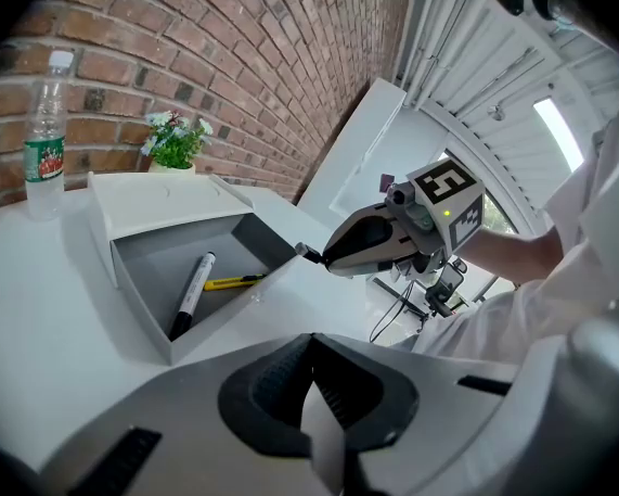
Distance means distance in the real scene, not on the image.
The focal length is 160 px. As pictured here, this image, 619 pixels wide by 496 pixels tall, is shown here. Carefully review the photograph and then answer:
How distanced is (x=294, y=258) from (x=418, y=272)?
185 millimetres

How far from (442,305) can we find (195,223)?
3.48 m

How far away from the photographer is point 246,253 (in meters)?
0.29

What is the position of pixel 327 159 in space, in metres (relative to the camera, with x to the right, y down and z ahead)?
(0.140, -0.672, 1.149)

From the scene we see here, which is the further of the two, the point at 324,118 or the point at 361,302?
the point at 324,118

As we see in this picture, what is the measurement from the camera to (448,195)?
0.13 metres

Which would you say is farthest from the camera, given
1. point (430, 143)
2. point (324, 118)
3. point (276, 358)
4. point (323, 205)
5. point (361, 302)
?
point (430, 143)

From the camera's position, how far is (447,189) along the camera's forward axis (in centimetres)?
13.5

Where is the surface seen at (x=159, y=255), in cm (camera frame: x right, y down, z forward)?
(-19.8, 0.8, 17.1)

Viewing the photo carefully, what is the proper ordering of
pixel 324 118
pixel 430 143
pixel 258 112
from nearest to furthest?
pixel 258 112 → pixel 324 118 → pixel 430 143

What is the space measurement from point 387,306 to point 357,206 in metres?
1.56

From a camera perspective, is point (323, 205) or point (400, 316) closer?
point (323, 205)

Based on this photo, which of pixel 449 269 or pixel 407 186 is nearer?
pixel 407 186

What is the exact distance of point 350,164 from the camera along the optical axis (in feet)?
3.71

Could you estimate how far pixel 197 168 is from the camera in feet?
1.39

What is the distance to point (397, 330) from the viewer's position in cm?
196.0

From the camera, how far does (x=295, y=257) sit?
273 millimetres

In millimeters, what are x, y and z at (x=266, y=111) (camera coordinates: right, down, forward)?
(-157, -509, 498)

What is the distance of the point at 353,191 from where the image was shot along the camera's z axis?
2.24 m

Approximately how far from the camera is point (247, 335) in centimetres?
17.1

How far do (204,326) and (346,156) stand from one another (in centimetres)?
130.1

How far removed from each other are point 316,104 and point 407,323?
113.47 inches

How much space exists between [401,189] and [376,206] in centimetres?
4.6
